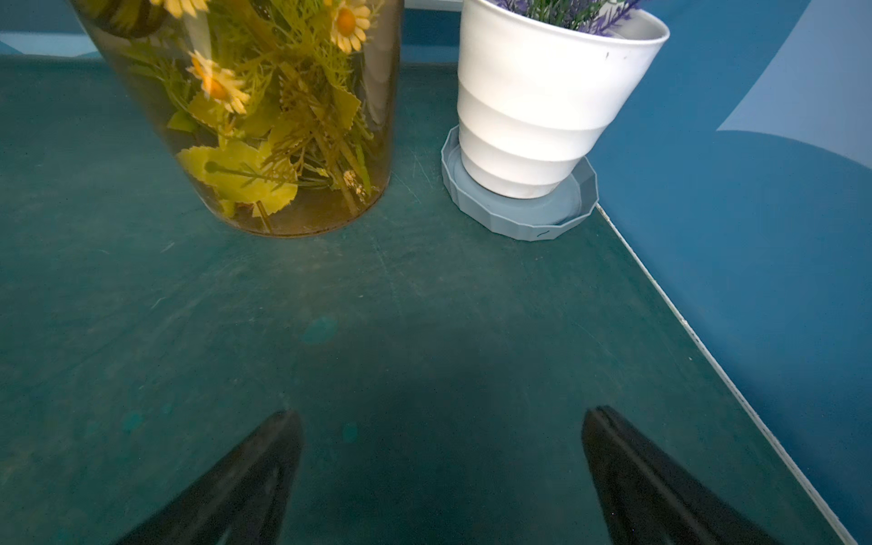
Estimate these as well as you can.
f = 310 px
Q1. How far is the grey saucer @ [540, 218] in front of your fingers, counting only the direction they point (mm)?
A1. Close to 187 mm.

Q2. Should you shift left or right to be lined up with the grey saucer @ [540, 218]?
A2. That's right.

